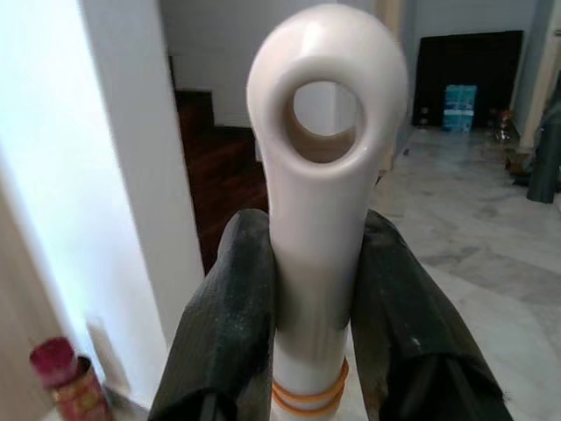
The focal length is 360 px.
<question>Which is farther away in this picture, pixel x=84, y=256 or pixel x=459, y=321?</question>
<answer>I think pixel x=84, y=256.</answer>
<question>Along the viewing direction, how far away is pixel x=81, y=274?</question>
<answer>Approximately 31.9 inches.</answer>
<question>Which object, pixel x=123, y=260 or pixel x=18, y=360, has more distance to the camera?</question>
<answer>It would be pixel x=18, y=360.</answer>
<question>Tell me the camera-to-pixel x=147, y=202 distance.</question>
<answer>I'd say 24.5 inches.</answer>
